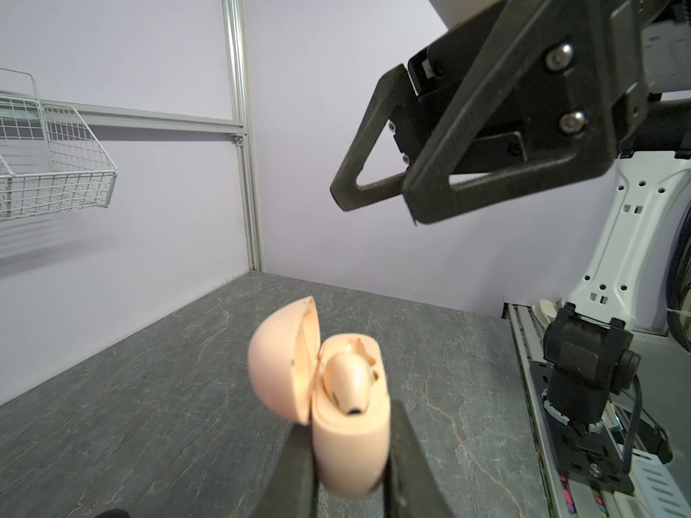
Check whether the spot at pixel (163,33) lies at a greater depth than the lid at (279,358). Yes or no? yes
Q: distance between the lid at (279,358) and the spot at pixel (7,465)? 20.0 inches
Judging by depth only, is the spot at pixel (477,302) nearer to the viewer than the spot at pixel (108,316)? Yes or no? no
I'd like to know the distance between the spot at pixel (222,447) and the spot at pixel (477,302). 24.4 inches
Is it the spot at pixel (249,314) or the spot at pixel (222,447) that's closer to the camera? the spot at pixel (222,447)
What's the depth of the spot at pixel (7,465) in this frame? 13.5 inches
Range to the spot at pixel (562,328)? 14.5 inches
